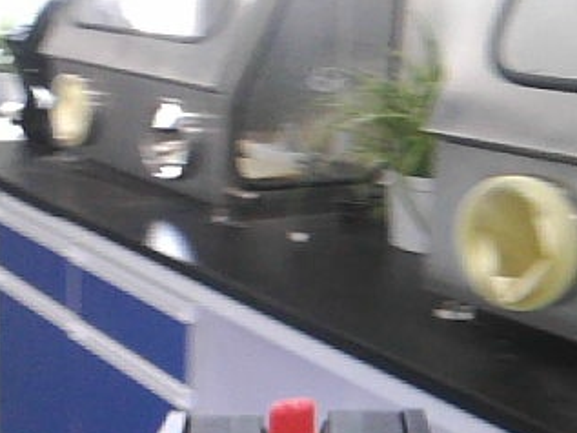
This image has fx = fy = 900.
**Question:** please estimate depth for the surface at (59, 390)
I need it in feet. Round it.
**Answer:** 6 feet

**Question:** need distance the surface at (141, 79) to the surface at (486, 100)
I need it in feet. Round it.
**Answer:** 3 feet

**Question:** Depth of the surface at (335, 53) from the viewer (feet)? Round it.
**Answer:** 5 feet

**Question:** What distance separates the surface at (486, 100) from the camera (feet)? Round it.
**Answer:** 3 feet

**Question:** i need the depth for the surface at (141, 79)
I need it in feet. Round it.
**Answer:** 6 feet

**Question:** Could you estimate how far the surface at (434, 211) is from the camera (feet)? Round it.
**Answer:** 4 feet

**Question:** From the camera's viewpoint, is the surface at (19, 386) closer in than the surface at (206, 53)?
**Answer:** no

